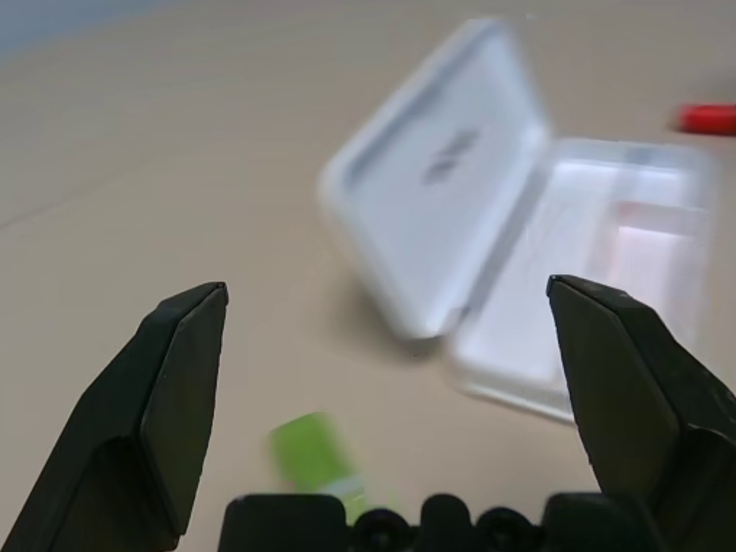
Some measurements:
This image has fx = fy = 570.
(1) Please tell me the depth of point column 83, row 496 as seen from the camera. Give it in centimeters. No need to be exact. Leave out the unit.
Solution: 7
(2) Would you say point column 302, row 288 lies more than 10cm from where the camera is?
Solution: yes
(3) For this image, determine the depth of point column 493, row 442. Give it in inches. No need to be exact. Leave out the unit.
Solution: 9
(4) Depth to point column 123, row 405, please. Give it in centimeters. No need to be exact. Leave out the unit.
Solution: 8
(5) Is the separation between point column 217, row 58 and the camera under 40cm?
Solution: no
